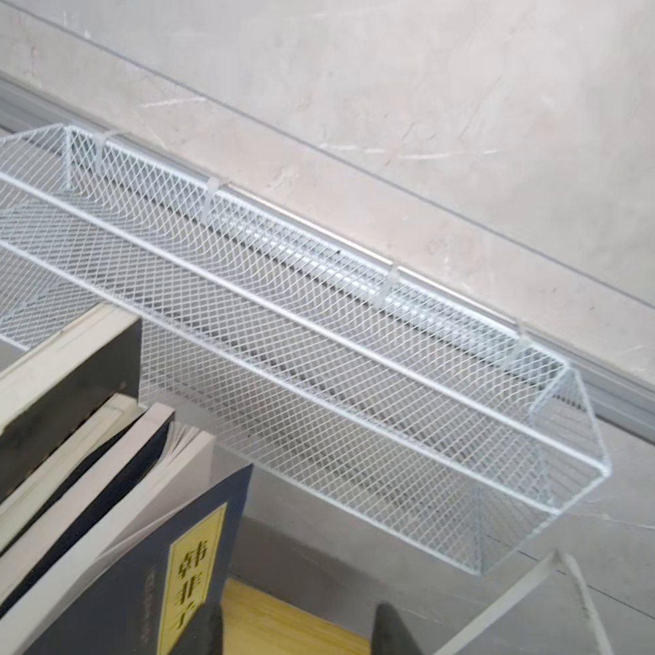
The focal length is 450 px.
What's the remaining forward stroke to the yellow label at <189, 569> in centimeters?

about 7.7 centimetres

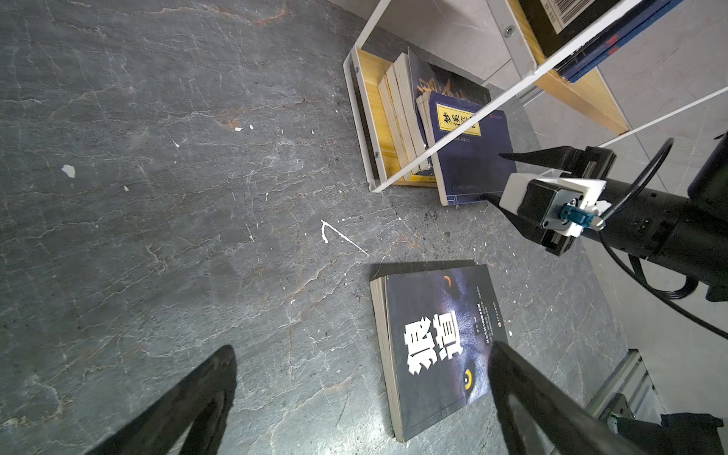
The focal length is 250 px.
What's the remaining forward stroke to the darker book at <441, 324> in centimeters?

about 15.4 centimetres

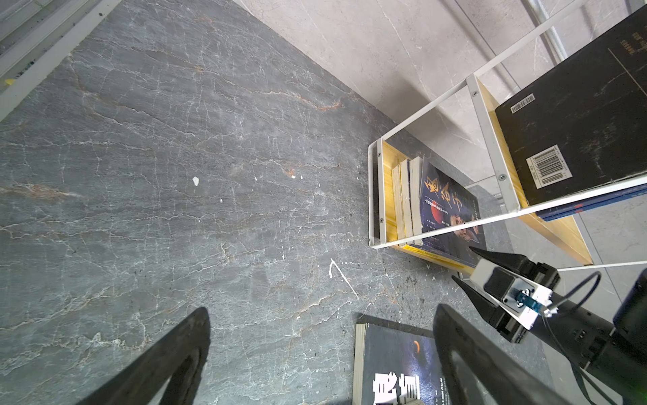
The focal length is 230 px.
What's the remaining forward stroke to the darker book at <574, 123> in centimeters?

about 17.2 centimetres

